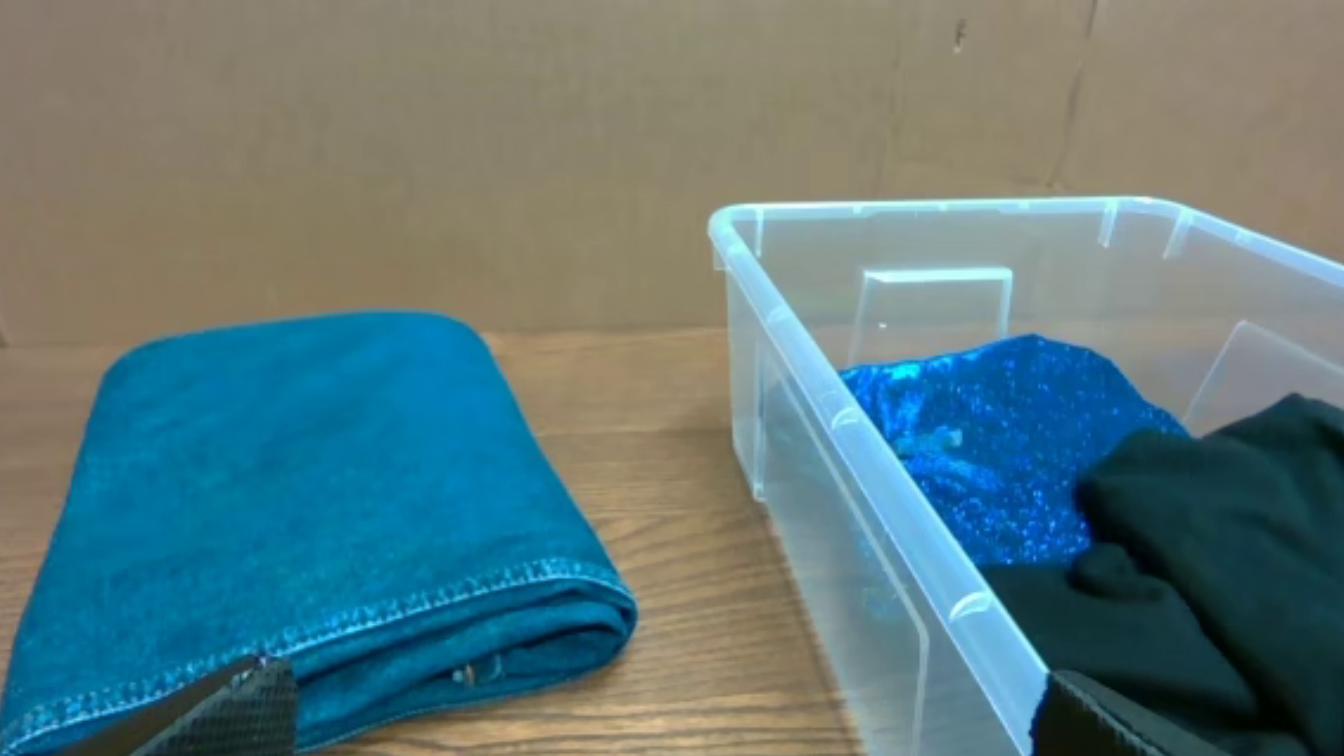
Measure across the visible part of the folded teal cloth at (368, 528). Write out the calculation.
True size ≈ 20.8 cm
Opposite edges: (46, 561), (577, 508)
Size in pixels = sqrt((577 - 46)^2 + (561 - 508)^2) = 534 px
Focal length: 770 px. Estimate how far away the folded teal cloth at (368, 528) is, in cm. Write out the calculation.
Depth = focal length * true size / size in pixels = 770 * 20.8 / 534 = 30.0 cm
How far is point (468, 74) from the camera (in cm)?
52.0
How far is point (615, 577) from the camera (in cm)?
30.1
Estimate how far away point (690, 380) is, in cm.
53.8
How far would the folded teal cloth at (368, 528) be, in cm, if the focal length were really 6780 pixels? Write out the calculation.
Depth = focal length * true size / size in pixels = 6780 * 20.8 / 534 = 264.1 cm
